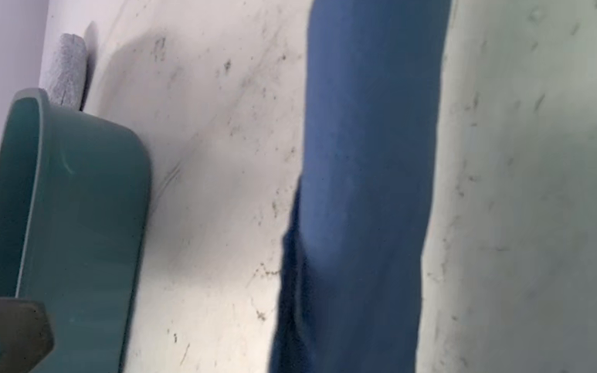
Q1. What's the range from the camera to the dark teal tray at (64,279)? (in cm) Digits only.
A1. 27.0

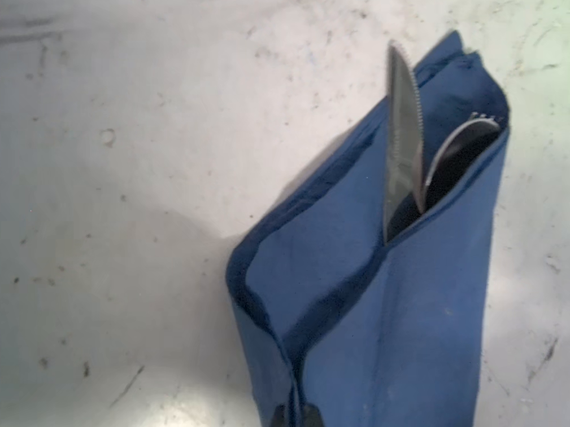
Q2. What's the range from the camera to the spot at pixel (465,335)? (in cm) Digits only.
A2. 15.0

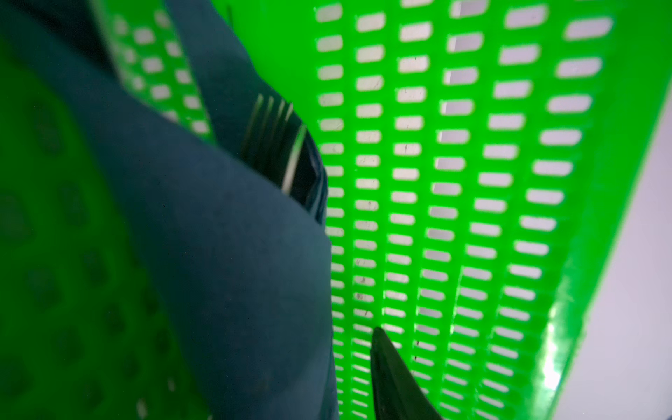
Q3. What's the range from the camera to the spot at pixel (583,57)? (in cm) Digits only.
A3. 6.1

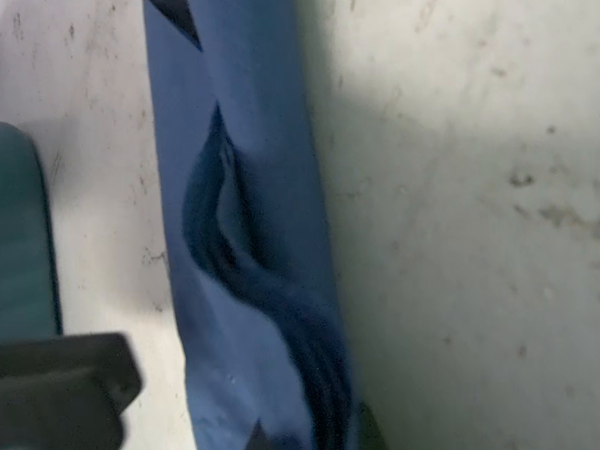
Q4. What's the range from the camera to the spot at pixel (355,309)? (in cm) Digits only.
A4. 9.7

